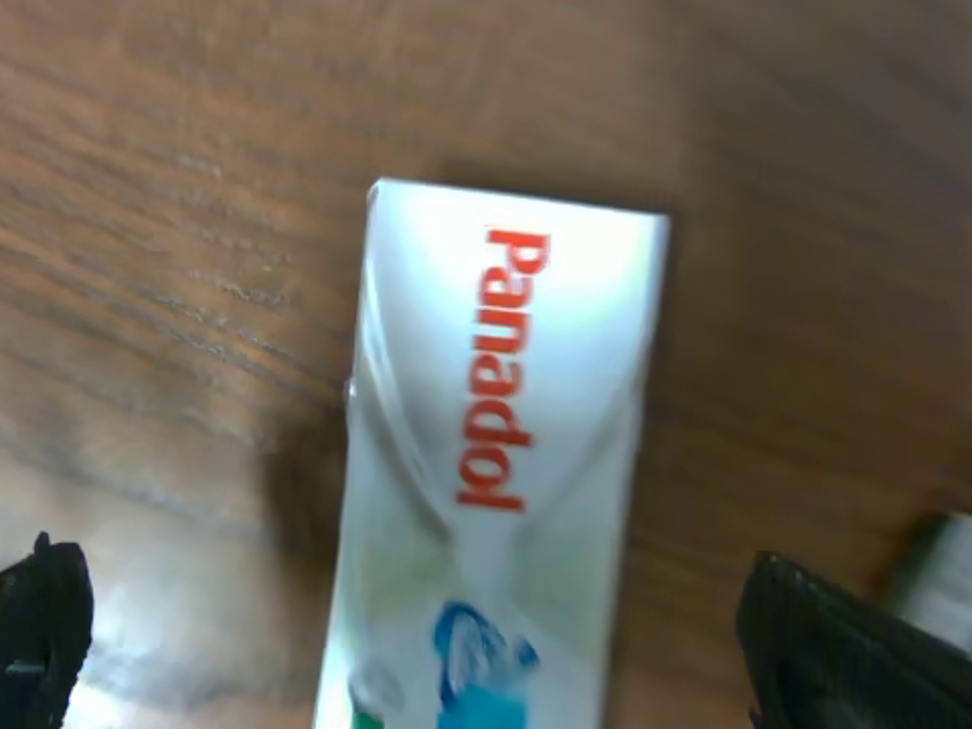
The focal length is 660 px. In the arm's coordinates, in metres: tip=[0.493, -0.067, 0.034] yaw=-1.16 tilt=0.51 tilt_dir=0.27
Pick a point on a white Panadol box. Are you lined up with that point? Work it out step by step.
White Panadol box: pixel (491, 466)
Where the gripper would land: (405, 575)
Error right in the picture ~ 0.014 m
Error up in the picture ~ 0.018 m
Picture right, in the arm's axes = (cos(yaw), sin(yaw)) = (cos(-1.16), sin(-1.16)) = (0.399, -0.917)
Picture up, in the arm's axes = (-sin(yaw), cos(yaw)) = (0.917, 0.399)
Move = error right * picture right + error up * picture up = 0.014 * (0.399, -0.917) + 0.018 * (0.917, 0.399) = (0.022, -0.006) m
Target = tip + move = (0.493, -0.067) + (0.022, -0.006) = (0.515, -0.073) m
Distance to move = sqrt(0.022**2 + (-0.006)**2) = 0.023 m
Lined up (within 0.02 m)? 0.023 >= 0.02, so no
